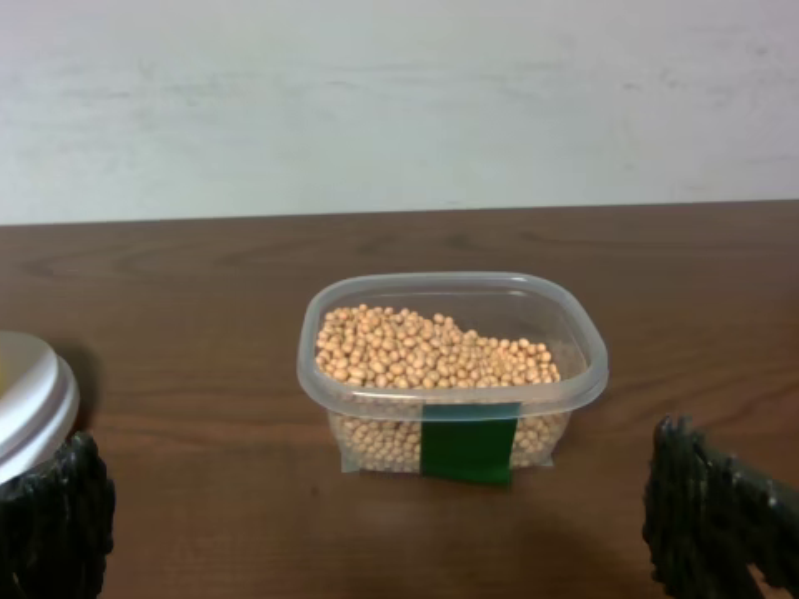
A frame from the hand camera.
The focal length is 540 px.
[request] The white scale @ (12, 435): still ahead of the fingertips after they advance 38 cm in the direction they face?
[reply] no
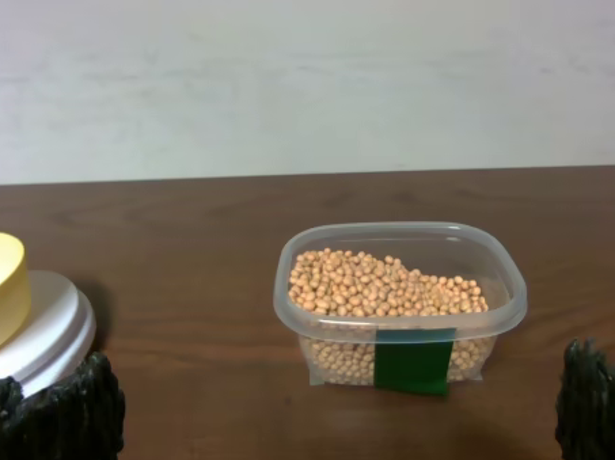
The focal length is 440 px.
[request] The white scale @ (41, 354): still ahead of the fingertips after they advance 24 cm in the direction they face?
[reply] no
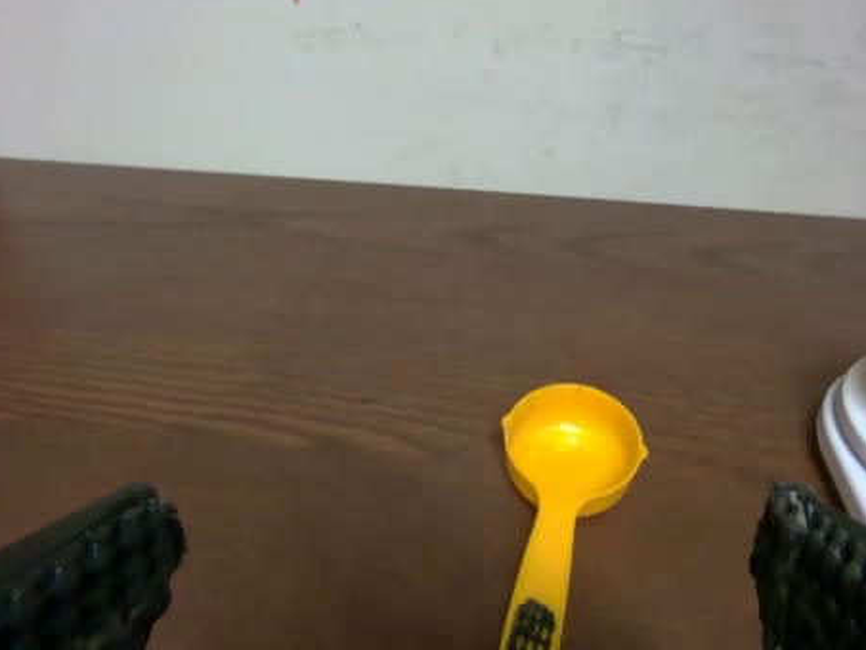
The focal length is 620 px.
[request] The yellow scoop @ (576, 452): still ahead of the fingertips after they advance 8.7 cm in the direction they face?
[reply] yes
